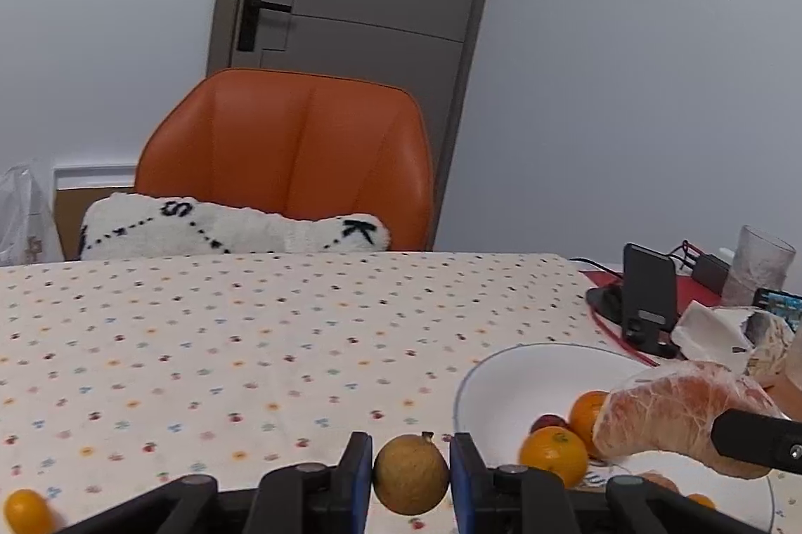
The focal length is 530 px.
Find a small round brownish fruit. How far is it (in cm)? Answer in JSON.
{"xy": [410, 474], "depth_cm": 13.4}
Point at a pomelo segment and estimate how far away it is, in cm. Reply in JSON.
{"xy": [676, 414], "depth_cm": 19.9}
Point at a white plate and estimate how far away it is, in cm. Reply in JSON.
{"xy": [493, 393], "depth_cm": 31.9}
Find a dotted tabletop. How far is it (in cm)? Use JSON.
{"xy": [195, 344], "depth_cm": 35.3}
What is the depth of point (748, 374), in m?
0.410
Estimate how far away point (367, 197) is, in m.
0.765
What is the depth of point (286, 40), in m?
1.429
